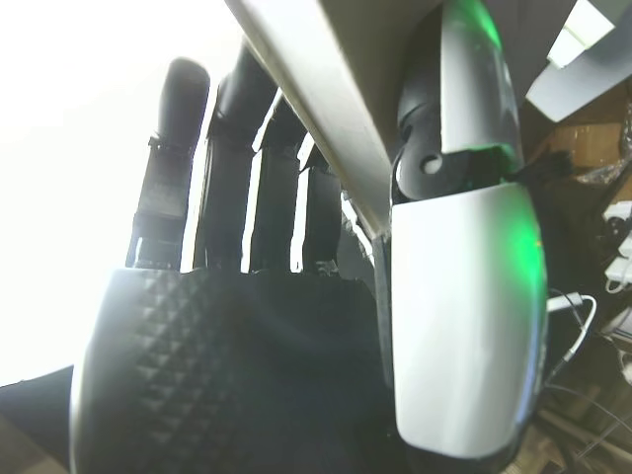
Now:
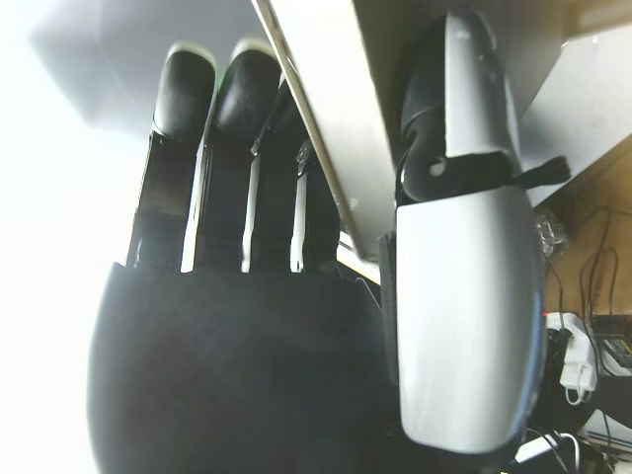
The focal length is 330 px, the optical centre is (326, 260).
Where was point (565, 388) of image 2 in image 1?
[608, 279]
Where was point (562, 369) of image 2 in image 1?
[613, 260]
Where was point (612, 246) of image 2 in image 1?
out of view
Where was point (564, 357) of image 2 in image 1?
[619, 247]
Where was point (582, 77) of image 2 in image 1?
out of view
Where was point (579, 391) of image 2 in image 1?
[622, 281]
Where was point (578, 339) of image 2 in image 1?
out of view
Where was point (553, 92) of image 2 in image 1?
out of view
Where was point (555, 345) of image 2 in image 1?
[616, 234]
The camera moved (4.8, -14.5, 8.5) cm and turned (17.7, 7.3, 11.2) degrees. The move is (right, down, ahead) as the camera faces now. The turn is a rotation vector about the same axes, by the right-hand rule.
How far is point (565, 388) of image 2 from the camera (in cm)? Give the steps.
Match in image 1: (608, 279)
Lens distortion: too large to triangulate
Depth by eye ~ 83.6 cm
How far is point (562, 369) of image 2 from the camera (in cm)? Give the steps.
Match in image 1: (613, 260)
Lens distortion: too large to triangulate
Depth by eye ~ 82.6 cm
